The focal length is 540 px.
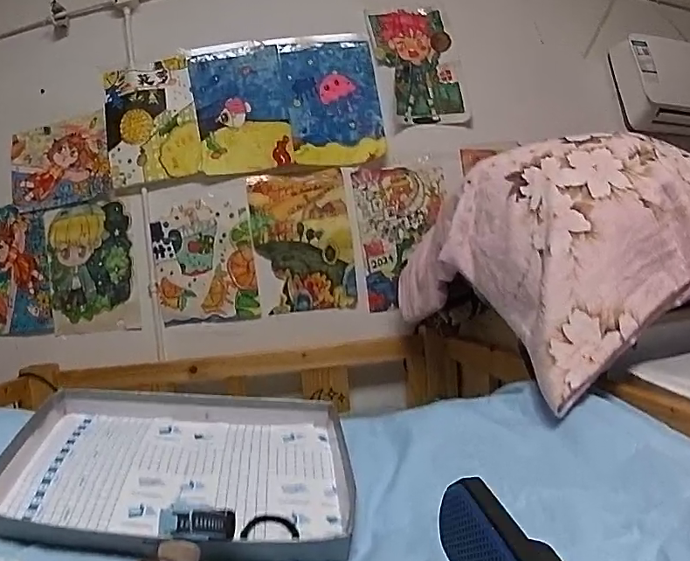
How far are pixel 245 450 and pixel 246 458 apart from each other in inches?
0.68

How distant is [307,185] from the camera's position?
141.2cm

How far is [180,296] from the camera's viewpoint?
137.0 cm

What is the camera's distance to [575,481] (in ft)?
1.403

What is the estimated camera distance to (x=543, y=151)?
0.801m

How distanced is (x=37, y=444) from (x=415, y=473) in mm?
423

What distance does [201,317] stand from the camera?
4.515ft

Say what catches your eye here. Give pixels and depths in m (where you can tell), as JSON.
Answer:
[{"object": "black ring", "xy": [269, 529]}, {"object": "shallow grey tray", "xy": [346, 509]}, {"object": "pink floral blanket", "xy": [599, 256], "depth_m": 0.639}, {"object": "blue clip", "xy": [202, 520], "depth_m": 0.375}]

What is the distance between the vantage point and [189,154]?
1378 mm

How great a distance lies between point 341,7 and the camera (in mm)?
1435

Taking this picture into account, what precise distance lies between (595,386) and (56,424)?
67.5cm

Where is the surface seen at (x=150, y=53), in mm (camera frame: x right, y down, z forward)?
(-516, -661, 1371)

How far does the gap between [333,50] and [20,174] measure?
3.159ft

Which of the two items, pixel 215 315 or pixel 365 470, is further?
pixel 215 315

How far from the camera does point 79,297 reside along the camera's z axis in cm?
133.8

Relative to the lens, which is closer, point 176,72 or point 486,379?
point 486,379

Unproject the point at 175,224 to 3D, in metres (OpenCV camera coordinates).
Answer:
(-0.441, -0.153, 1.371)

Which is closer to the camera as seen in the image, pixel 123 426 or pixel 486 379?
pixel 123 426
